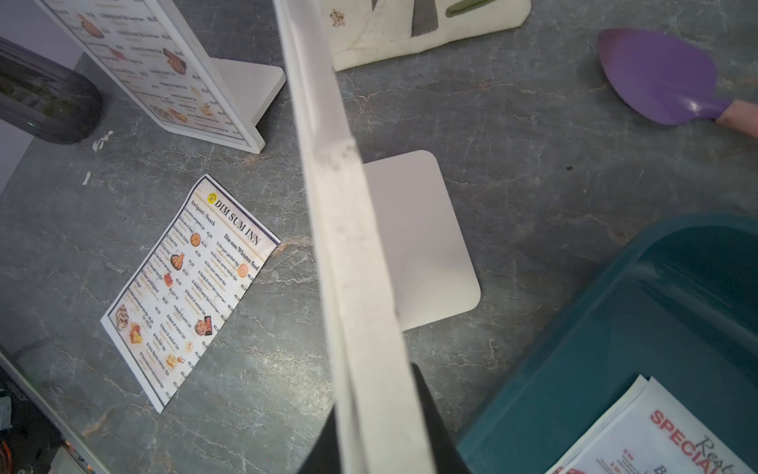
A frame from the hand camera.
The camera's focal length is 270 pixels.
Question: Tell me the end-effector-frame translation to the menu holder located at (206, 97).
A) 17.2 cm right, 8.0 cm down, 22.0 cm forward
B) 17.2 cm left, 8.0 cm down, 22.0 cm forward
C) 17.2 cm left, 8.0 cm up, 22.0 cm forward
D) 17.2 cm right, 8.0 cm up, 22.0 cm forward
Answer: C

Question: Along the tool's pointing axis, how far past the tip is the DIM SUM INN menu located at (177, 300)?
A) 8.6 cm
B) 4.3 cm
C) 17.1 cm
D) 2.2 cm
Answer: C

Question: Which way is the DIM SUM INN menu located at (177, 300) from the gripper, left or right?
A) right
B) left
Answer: B

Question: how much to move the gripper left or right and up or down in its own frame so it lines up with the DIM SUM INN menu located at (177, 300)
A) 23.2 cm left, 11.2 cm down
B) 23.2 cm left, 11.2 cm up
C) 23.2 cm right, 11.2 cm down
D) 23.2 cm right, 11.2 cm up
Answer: A

